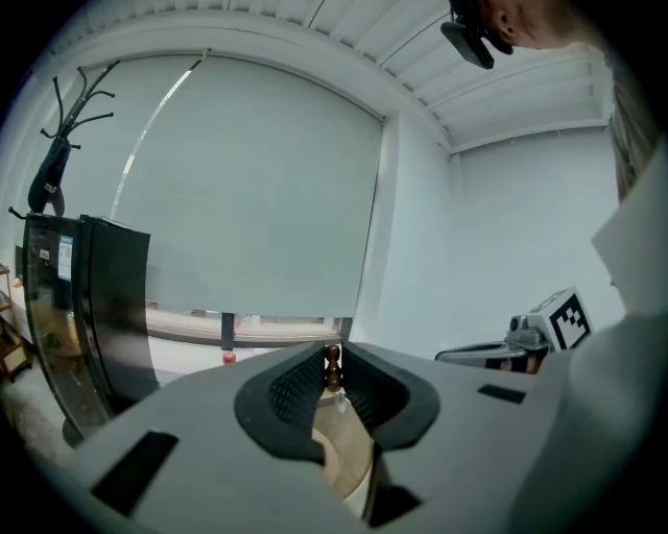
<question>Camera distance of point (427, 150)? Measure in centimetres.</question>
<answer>126.4cm</answer>
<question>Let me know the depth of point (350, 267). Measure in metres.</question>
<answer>1.148m</answer>
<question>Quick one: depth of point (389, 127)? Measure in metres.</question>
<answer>1.144m</answer>
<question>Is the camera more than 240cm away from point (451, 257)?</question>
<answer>no</answer>
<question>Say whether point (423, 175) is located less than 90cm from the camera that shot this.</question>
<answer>no</answer>
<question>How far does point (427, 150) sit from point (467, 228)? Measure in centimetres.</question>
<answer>93.6cm</answer>
